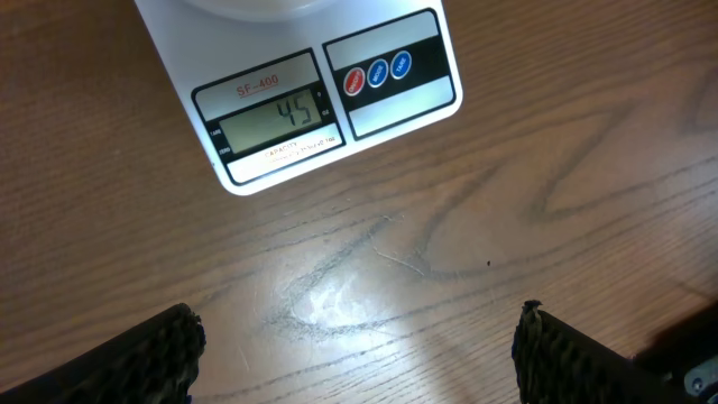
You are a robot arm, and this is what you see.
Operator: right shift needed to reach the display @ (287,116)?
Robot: No.
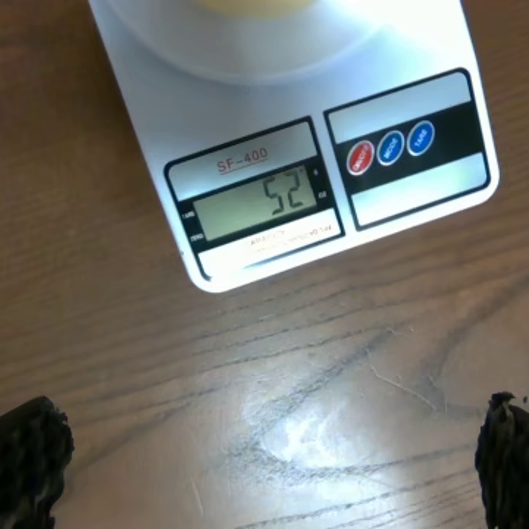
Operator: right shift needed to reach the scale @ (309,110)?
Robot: Yes.
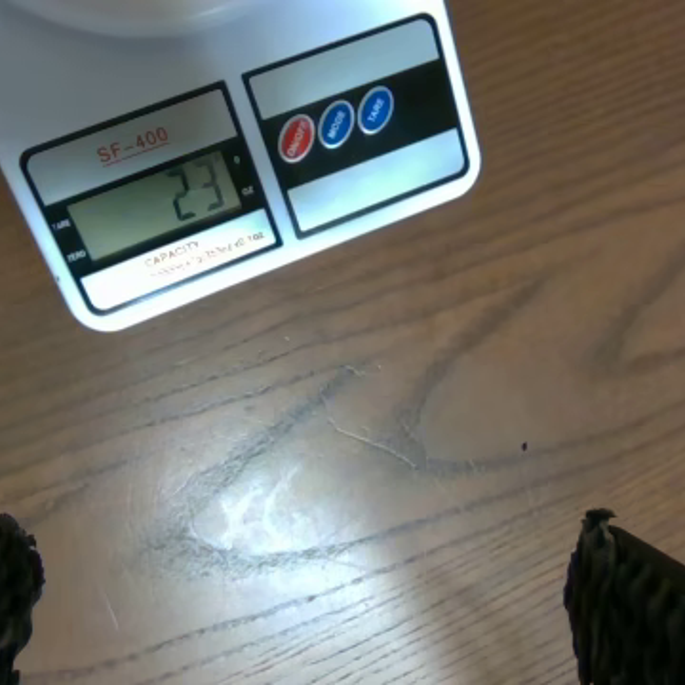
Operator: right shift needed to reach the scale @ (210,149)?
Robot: No.
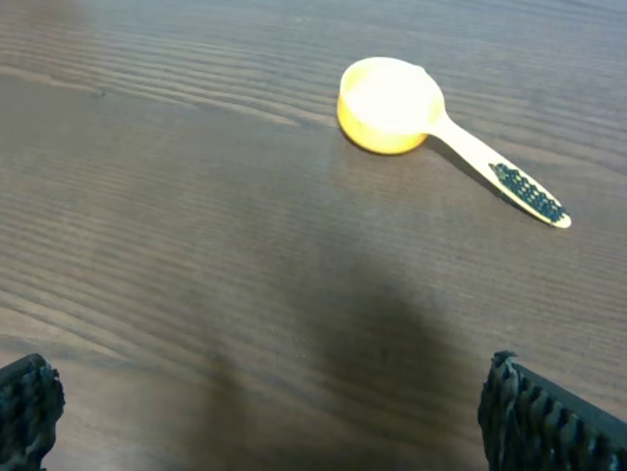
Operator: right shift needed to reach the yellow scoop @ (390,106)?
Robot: Yes.
